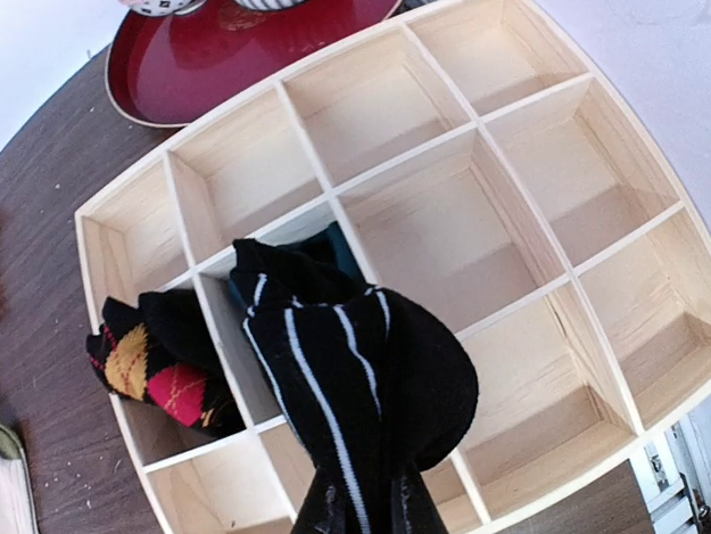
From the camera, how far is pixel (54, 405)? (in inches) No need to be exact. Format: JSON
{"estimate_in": 10}
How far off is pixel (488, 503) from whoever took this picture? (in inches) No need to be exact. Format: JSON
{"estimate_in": 6}
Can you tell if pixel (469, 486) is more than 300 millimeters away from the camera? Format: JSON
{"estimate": false}
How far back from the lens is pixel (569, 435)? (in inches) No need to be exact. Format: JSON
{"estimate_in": 7}
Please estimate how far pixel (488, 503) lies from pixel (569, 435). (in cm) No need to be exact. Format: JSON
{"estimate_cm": 6}
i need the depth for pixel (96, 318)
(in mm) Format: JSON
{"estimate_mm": 202}
